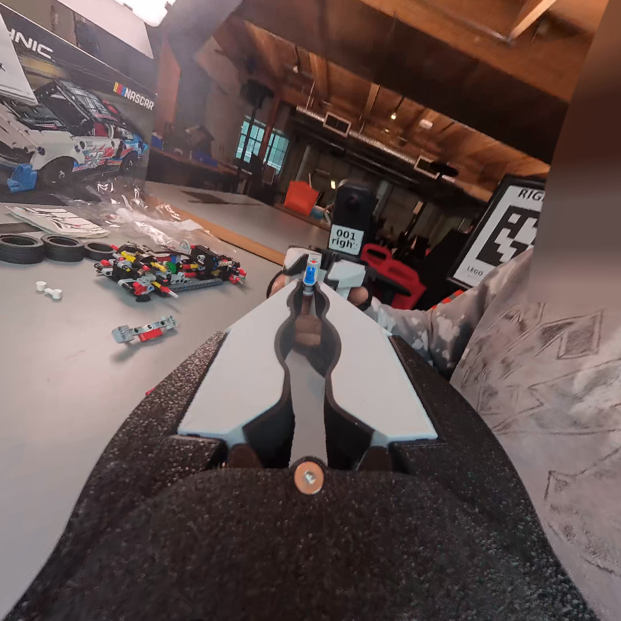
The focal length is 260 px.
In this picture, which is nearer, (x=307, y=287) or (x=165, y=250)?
(x=307, y=287)

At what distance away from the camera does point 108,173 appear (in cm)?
55.9

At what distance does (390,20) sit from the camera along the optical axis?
2992mm

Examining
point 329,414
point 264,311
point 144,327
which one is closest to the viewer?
point 329,414

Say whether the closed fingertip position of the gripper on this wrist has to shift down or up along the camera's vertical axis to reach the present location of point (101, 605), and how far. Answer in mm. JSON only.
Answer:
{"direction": "down", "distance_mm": 57}

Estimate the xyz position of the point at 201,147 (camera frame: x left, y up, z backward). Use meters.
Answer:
(1.395, 2.094, -3.350)

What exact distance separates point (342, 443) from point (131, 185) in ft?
2.357

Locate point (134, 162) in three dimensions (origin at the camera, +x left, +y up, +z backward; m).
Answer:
(0.405, 0.340, -0.598)

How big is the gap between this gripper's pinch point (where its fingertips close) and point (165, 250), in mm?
314

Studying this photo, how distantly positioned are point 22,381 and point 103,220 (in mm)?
404

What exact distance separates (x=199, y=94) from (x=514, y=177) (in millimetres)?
4748

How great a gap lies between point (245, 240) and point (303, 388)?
0.520 metres

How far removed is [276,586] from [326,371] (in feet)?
1.024

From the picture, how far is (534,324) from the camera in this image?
245mm

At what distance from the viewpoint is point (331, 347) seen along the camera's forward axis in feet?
0.332

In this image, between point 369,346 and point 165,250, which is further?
point 165,250

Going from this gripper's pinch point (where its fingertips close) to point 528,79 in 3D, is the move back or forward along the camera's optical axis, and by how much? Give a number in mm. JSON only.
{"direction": "forward", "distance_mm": 2860}

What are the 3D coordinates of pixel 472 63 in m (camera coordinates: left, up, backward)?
(-1.897, 2.888, -3.047)

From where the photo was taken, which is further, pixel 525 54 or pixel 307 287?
pixel 525 54

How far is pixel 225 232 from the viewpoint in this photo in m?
0.711

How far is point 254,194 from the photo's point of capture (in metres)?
3.365

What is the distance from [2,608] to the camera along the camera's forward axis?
4.41 inches

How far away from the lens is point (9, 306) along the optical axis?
0.826ft

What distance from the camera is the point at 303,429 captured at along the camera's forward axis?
261mm

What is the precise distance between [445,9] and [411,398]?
4525mm

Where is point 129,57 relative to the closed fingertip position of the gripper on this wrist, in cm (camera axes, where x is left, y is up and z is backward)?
(36.0, 48.9, -36.5)

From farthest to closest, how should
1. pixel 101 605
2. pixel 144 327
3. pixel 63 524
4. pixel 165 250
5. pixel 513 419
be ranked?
pixel 165 250
pixel 144 327
pixel 513 419
pixel 63 524
pixel 101 605
